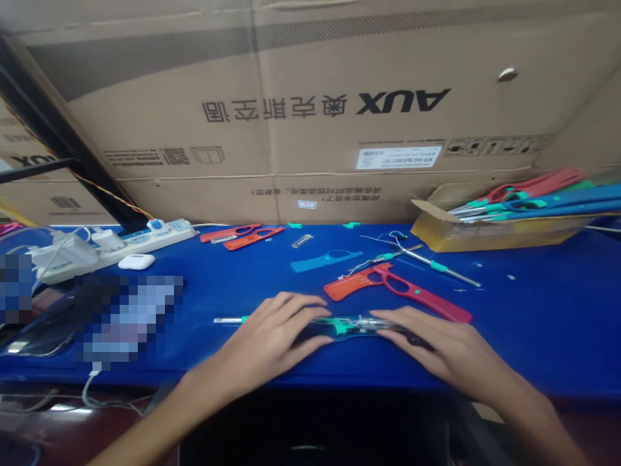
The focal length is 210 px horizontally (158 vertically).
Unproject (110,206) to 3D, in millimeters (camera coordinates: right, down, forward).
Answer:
(-477, -85, 454)

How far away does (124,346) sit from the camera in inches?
10.17

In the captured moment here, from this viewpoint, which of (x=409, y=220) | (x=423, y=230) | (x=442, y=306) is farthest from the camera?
(x=409, y=220)

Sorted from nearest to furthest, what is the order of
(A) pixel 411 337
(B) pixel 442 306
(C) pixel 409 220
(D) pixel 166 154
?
(A) pixel 411 337 → (B) pixel 442 306 → (D) pixel 166 154 → (C) pixel 409 220

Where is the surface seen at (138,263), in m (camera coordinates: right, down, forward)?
(-0.338, 0.079, 0.377)

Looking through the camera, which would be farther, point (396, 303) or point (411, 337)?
point (396, 303)

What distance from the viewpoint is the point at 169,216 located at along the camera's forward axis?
50.9cm

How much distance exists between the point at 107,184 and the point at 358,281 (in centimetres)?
59.1

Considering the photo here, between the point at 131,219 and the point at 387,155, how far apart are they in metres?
0.630

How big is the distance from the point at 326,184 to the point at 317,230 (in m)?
0.142

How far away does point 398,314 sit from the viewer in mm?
247

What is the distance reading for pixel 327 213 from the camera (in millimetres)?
517

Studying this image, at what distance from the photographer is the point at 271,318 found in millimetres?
238

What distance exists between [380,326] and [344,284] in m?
0.101

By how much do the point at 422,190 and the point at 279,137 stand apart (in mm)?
331

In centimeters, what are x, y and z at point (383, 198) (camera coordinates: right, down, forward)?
(16.3, -10.4, 48.8)

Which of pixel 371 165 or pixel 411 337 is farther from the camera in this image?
pixel 371 165

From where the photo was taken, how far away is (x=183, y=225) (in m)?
0.472

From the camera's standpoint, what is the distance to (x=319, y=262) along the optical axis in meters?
0.406

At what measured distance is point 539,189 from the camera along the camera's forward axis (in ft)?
1.372

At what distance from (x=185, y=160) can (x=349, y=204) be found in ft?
1.217

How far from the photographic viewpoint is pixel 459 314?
1.058 feet
